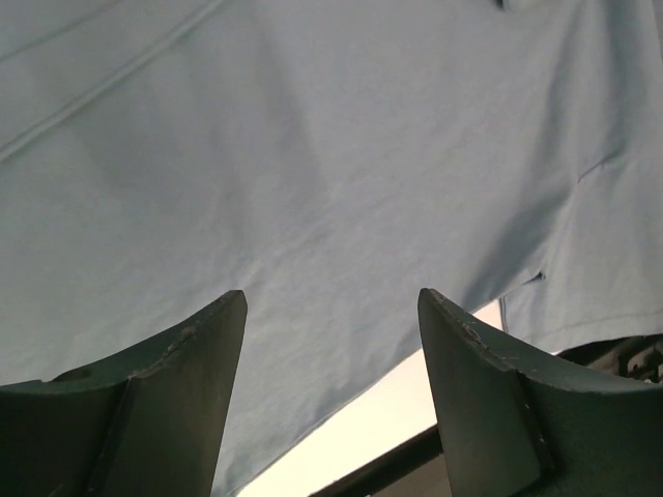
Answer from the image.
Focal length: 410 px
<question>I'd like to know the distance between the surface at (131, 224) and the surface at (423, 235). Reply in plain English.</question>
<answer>Estimated: 17.9 centimetres.</answer>
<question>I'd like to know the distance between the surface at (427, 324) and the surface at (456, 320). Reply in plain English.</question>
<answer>Estimated: 2.9 centimetres.</answer>
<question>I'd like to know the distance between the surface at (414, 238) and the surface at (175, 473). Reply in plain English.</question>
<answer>Estimated: 21.5 centimetres.</answer>
